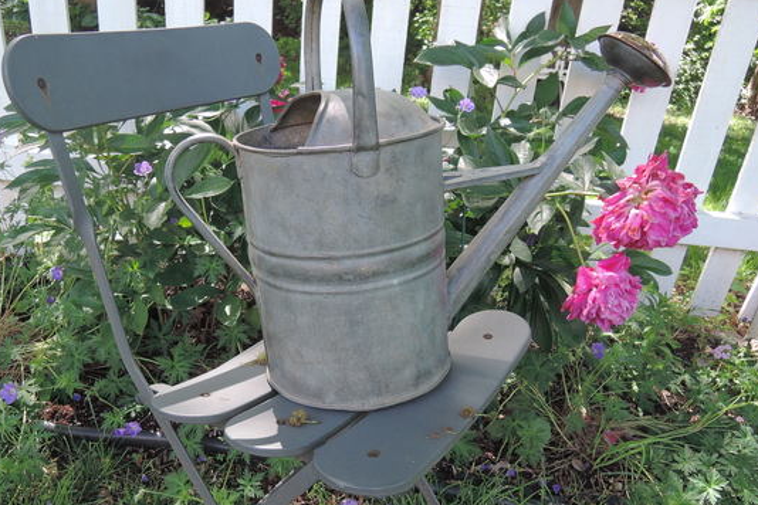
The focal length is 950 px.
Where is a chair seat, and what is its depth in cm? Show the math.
Pixel: (426, 416)
Endpoints: (338, 490), (525, 322)
Apparent size = sqrt((525 - 338)**2 + (490 - 322)**2) = 251 px
True size ~ 27.4 cm
Distance from the camera = focal length * true size / apparent size = 950 * 27.4 / 251 = 103.7 cm
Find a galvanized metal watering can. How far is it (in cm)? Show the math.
Pixel: (374, 222)
Endpoints: (271, 383), (616, 34)
Apparent size = sqrt((616 - 271)**2 + (383 - 34)**2) = 491 px
True size ~ 53.1 cm
Distance from the camera = focal length * true size / apparent size = 950 * 53.1 / 491 = 102.7 cm
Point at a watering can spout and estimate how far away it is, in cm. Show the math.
Pixel: (551, 163)
Endpoints: (449, 317), (647, 41)
Apparent size = sqrt((647 - 449)**2 + (317 - 41)**2) = 340 px
True size ~ 40.1 cm
Distance from the camera = focal length * true size / apparent size = 950 * 40.1 / 340 = 112.0 cm
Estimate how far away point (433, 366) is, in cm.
110.6
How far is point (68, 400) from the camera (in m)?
1.585
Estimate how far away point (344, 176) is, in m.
0.962
